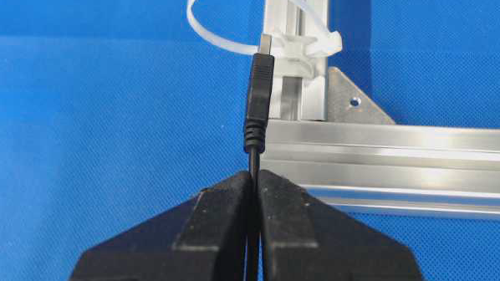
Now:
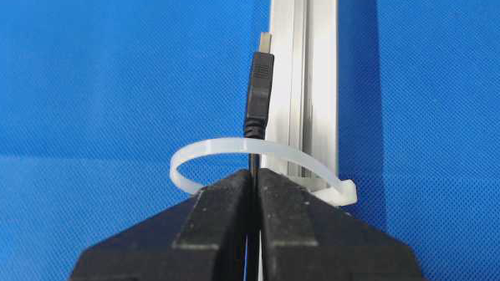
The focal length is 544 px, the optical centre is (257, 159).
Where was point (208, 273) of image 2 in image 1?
on the gripper
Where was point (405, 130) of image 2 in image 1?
[390, 15]
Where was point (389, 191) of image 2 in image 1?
[374, 63]
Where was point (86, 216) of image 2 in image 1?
[117, 82]
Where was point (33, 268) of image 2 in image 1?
[73, 122]
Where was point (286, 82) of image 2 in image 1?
out of view
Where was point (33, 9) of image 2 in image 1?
out of view
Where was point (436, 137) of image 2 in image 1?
[417, 20]
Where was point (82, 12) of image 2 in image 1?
out of view
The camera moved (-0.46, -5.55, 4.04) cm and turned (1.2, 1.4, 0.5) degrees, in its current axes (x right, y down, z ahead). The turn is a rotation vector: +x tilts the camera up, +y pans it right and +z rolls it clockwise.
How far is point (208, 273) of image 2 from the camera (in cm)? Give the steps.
Match in image 1: it moves with the camera, so can't triangulate
Estimated depth ~ 7.4 cm
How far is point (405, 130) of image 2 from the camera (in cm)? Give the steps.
Match in image 1: (390, 15)
Lens distortion: small
Corrected for the turn = (390, 15) rotated by (-1.2, -1.4, -0.5) degrees = (374, 27)
Disparity in y = 27 - 130 = -103 px
Pixels from centre = 27 - 159 = -132 px
Depth = (focal length * move down - pixels from centre * move ahead) / disparity = (544 * (-5.55) - (-132) * 4.04) / (-103) = (-3019.2 - (-533.28)) / (-103) = -2485.92 / (-103) = 24.1 cm
